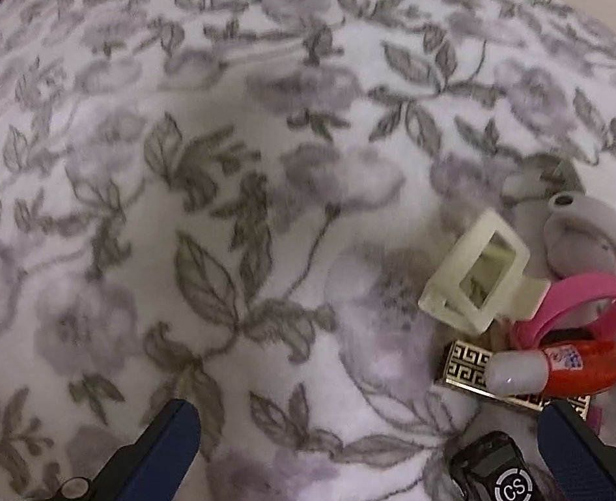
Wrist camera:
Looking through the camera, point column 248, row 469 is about 16.0 cm away.
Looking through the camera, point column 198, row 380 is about 17.6 cm away.
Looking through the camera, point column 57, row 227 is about 21.3 cm away.
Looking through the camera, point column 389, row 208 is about 20.6 cm away.
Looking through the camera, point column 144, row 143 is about 23.2 cm away.
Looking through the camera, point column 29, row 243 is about 21.0 cm away.
